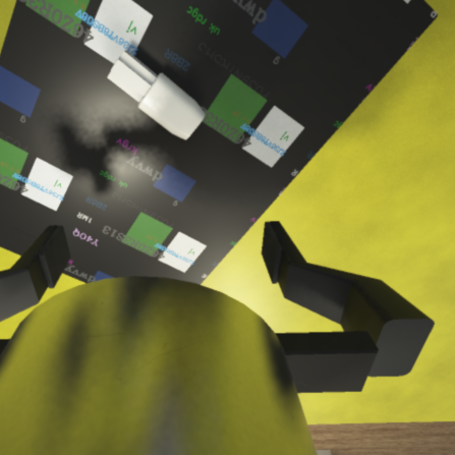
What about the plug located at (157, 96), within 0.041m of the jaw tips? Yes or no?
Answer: no
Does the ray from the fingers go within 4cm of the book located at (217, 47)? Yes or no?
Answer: no
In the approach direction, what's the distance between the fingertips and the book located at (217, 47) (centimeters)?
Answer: Roughly 3.4cm ahead of the tips.
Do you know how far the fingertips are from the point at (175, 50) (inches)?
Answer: My estimate: 2.9in.
